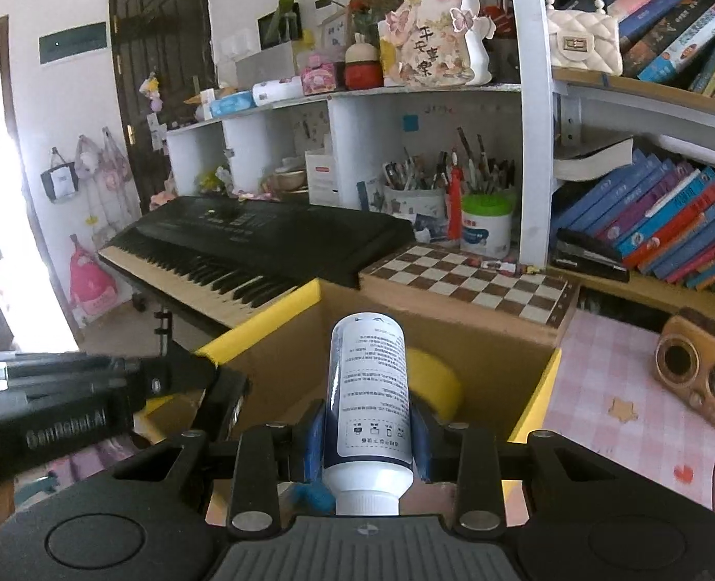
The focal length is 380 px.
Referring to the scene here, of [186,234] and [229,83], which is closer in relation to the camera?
[186,234]

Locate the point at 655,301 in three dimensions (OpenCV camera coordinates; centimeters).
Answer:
(41.3, 0.8, 42.1)

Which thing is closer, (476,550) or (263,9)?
(476,550)

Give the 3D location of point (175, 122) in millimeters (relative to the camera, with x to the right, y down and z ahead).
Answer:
(-758, -712, 1386)

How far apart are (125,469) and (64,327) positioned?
261.8cm

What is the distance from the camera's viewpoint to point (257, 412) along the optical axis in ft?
1.144

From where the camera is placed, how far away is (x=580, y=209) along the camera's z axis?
516 millimetres

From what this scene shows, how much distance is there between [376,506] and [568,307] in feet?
1.330

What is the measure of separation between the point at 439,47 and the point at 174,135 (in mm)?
1042

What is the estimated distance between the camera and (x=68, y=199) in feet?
5.825

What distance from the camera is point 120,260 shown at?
2.866 ft

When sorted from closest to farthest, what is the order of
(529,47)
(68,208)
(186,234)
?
(529,47), (186,234), (68,208)

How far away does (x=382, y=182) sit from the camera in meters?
0.836

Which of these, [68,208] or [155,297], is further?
[68,208]

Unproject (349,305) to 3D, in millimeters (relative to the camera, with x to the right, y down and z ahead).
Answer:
(-7, 14, 361)

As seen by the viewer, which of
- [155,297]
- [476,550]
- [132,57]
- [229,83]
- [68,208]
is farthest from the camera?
[68,208]

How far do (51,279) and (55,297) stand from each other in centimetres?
12.4

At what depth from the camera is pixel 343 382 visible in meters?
0.130

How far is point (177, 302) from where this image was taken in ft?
2.147

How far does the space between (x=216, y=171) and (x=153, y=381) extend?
107.7 cm

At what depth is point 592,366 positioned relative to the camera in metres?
0.383

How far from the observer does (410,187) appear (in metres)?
0.772

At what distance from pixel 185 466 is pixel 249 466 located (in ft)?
0.045
